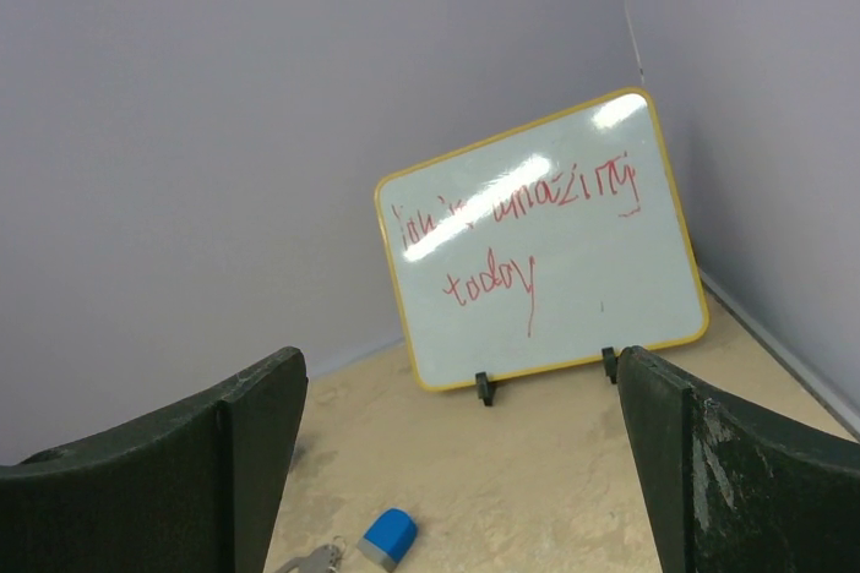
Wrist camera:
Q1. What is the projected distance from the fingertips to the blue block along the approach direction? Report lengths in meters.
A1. 0.056 meters

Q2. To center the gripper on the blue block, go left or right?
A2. left

